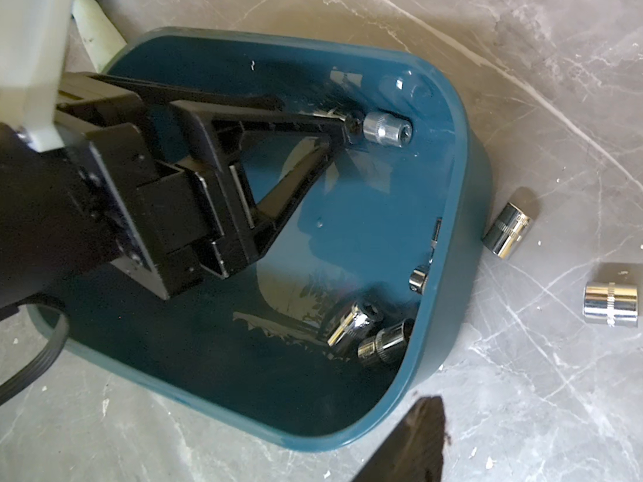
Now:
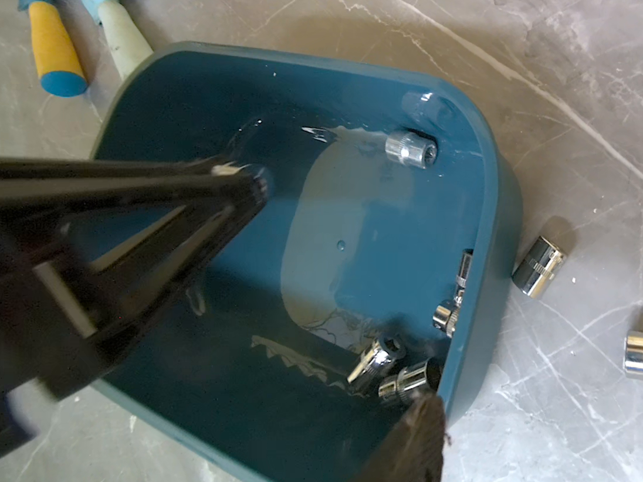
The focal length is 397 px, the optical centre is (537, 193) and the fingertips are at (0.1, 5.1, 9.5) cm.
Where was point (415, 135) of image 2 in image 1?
[391, 116]
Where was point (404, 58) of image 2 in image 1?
[380, 48]
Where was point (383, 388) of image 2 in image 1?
[362, 348]
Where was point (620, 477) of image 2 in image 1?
[582, 415]
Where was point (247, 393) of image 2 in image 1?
[233, 361]
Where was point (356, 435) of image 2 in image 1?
[337, 391]
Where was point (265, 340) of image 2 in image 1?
[245, 315]
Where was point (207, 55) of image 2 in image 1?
[192, 40]
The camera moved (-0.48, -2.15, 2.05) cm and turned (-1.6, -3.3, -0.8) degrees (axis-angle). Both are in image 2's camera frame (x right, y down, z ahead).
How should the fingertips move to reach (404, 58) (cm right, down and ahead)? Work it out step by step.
In image 1: (380, 48)
Lens distortion: small, but non-square pixels can throw off triangulation
Depth ~ 25.6 cm
Right of the camera ~ -8.6 cm
Down from the camera ~ -8.2 cm
From the fingertips = (right, down, depth) - fingertips = (-8.6, -8.2, 25.6) - (0.1, 5.1, 9.5) = (-8.7, -13.3, 16.1) cm
Between the fingers? no
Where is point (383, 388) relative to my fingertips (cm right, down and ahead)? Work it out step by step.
In image 1: (362, 348)
Lens distortion: small
Without the rotation = (362, 348) rotated by (1.6, 3.3, 0.8) degrees = (388, 330)
Shift in y = 330 - 388 = -58 px
Pixels from centre = 330 - 193 = 137 px
Depth = (focal length * move down - pixels from centre * move ahead) / shift = (397 * (-2.15) - 137 * 2.05) / (-58) = (-853.55 - 280.85) / (-58) = -1134.4 / (-58) = 19.6 cm
Right of the camera ~ -7.7 cm
Down from the camera ~ 9.0 cm
From the fingertips = (right, down, depth) - fingertips = (-7.7, 9.0, 19.6) - (0.1, 5.1, 9.5) = (-7.8, 3.9, 10.1) cm
Between the fingers? no
